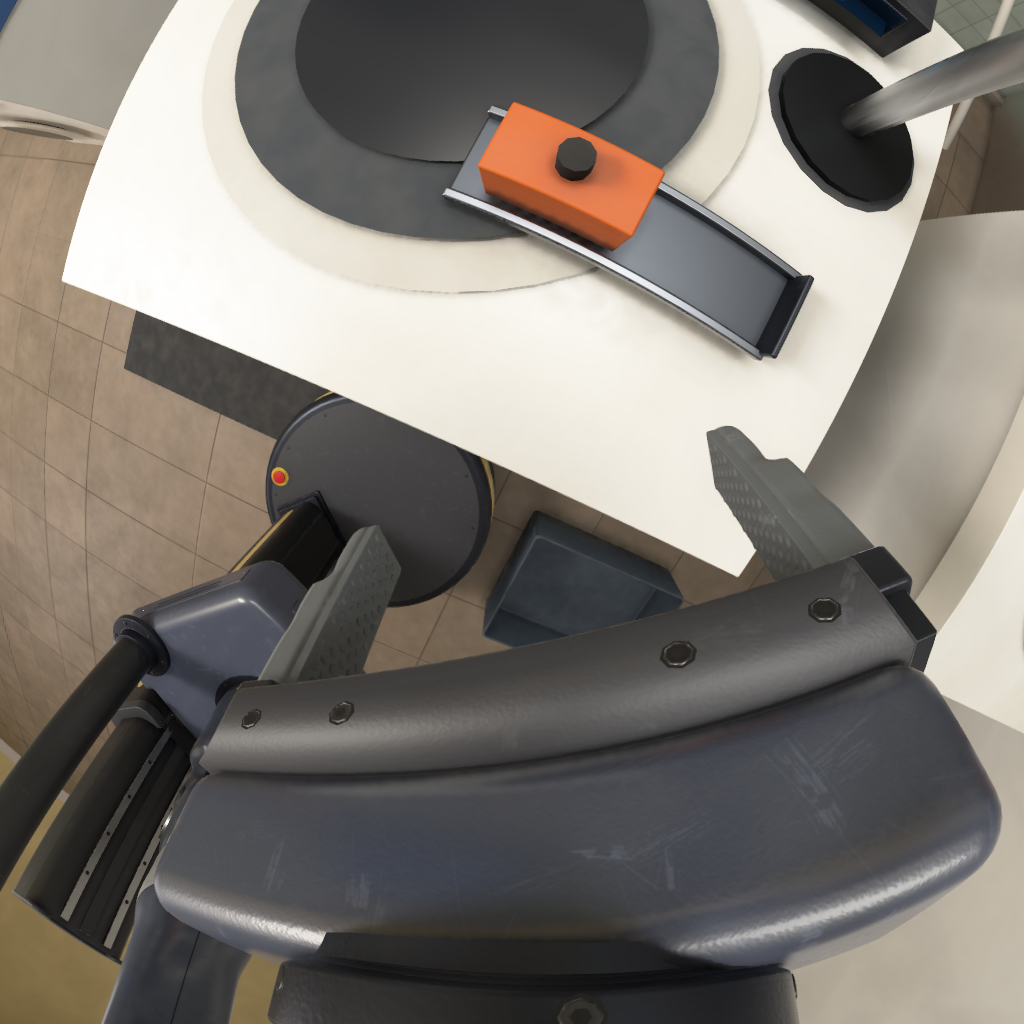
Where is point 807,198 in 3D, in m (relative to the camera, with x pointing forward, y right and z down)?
(0.294, 0.245, -0.260)

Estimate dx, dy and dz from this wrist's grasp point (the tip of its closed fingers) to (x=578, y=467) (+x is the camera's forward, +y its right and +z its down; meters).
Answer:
(0.232, 0.043, -0.033)

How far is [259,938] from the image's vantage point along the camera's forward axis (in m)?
0.037

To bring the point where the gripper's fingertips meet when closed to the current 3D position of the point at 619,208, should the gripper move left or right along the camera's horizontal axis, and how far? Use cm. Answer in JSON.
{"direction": "right", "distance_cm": 5.2}

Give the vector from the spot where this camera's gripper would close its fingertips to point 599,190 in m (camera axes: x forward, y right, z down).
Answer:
(0.080, 0.040, -0.183)

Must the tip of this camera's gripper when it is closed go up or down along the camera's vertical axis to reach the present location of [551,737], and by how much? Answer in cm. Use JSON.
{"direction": "down", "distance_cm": 2.9}

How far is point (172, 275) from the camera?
323mm

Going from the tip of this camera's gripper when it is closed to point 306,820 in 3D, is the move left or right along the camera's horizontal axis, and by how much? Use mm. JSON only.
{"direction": "left", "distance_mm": 36}

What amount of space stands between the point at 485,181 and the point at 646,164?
0.329 ft

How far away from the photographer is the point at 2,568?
1585 millimetres

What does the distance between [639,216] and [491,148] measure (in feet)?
0.311

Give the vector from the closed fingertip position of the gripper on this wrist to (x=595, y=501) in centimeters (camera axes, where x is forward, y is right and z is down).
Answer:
(24.2, 5.9, -0.6)

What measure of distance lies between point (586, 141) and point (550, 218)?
3.21 inches

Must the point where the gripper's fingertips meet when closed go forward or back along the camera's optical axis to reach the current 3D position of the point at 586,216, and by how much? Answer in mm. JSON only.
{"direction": "forward", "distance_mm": 91}

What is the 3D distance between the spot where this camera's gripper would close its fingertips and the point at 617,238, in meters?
0.206

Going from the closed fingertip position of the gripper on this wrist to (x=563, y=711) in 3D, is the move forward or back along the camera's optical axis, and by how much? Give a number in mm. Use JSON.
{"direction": "back", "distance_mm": 99}

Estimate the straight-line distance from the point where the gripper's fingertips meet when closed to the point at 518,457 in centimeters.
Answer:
23.3

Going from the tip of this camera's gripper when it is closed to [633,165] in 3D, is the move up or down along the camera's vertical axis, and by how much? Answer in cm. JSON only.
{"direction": "up", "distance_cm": 20.0}

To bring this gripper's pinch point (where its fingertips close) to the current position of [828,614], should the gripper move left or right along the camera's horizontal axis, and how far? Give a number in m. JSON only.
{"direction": "right", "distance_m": 0.031}

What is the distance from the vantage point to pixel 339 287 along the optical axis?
0.335 metres
